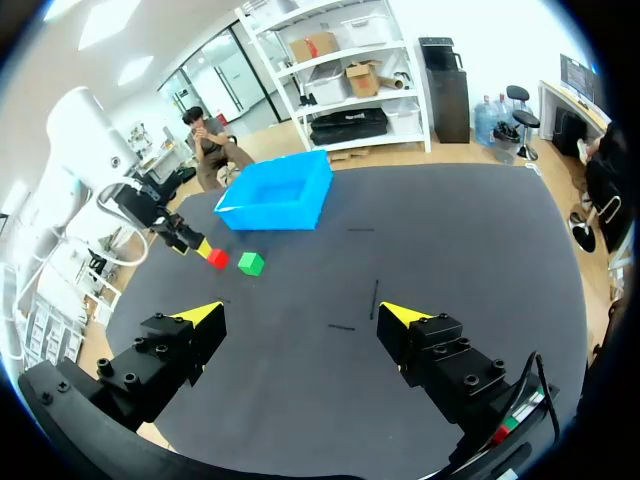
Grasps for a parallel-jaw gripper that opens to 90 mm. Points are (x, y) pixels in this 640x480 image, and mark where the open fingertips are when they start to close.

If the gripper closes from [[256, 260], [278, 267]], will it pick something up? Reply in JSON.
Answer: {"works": false, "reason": "finger_hits_object"}

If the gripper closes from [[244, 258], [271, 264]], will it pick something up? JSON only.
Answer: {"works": true}

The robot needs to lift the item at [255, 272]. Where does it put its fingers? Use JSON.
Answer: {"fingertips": [[238, 270], [263, 276]]}

